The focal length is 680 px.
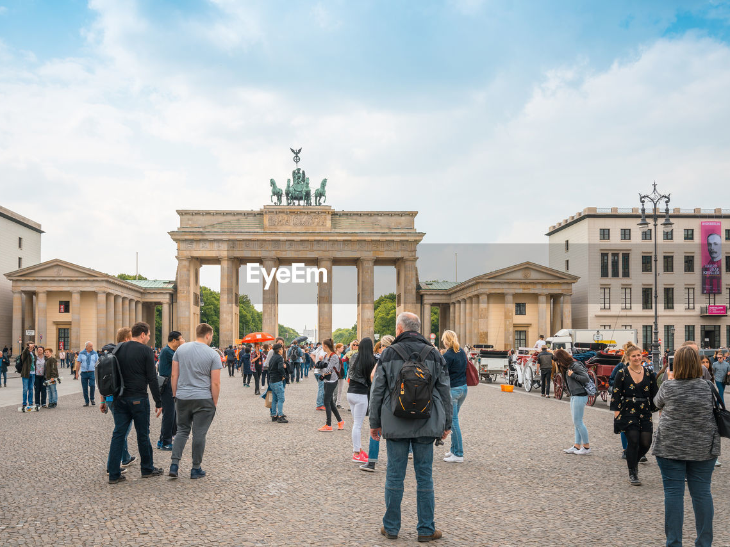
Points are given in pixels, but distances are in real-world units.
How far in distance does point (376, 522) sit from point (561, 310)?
66518 mm

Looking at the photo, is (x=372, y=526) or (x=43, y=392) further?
(x=43, y=392)

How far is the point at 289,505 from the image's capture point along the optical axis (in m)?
7.73

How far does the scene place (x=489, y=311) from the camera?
69232mm

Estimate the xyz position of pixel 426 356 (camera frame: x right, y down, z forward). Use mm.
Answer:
(574, 775, 6401)

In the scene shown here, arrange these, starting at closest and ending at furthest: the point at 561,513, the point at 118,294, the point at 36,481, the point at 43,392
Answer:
the point at 561,513
the point at 36,481
the point at 43,392
the point at 118,294

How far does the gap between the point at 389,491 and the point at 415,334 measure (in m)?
1.51

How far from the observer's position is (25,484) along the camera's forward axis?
8.67m

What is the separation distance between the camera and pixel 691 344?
22.1 ft

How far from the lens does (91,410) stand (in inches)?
753

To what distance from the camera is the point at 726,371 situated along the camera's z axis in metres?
20.0

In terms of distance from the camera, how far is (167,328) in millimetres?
75782

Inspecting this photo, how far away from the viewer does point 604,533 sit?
670 cm

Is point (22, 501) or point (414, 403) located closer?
point (414, 403)

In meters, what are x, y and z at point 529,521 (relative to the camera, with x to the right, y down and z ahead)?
(1.70, 2.58, 7.13)

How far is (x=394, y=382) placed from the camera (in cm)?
646

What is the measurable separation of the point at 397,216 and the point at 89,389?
54.9 m

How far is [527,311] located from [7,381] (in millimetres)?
50433

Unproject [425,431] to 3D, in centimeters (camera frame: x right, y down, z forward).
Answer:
(56, 146, 634)

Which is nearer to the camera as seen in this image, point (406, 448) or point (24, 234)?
point (406, 448)

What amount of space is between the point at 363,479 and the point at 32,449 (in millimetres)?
6080

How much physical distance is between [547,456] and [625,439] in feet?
4.13

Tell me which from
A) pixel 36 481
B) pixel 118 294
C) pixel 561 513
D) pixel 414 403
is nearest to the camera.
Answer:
pixel 414 403
